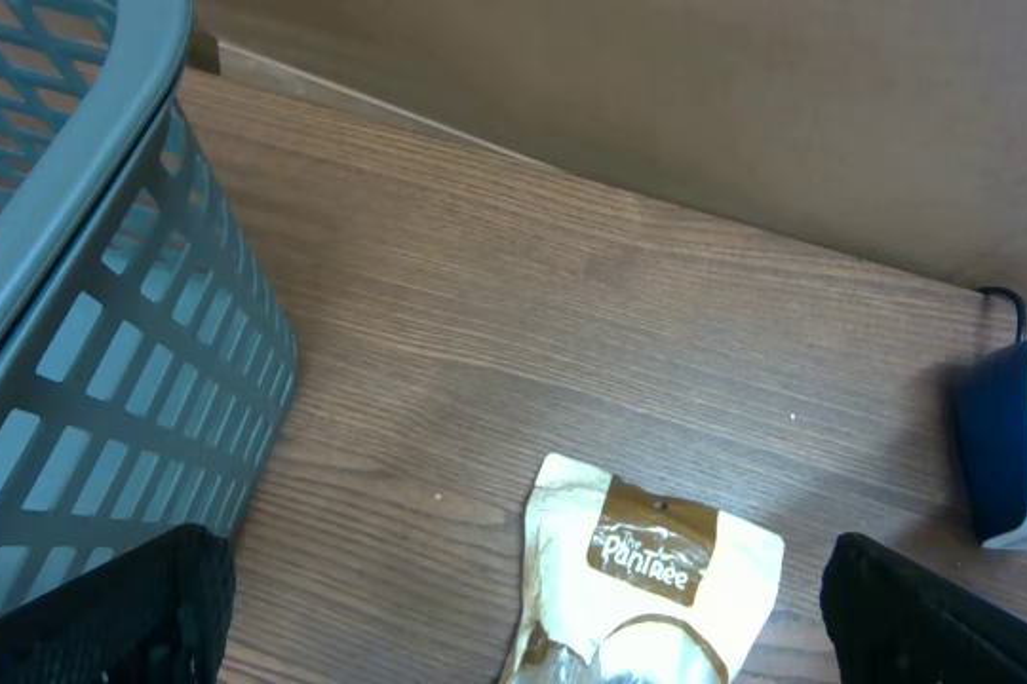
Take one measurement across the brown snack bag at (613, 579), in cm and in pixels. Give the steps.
True size ≈ 14.7 cm
Opposite edges: (525, 567), (772, 603)
Apparent size = √((772 − 525)² + (603 − 567)²) = 250 px
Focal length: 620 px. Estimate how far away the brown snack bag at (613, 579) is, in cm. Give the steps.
Distance from the camera = focal length × true size / apparent size = 620 × 14.7 / 250 = 36.5 cm
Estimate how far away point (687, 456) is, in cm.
40.4
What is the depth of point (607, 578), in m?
0.354
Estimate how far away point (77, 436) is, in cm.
19.1
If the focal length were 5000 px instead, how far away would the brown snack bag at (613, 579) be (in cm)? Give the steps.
Distance from the camera = focal length × true size / apparent size = 5000 × 14.7 / 250 = 294.0 cm
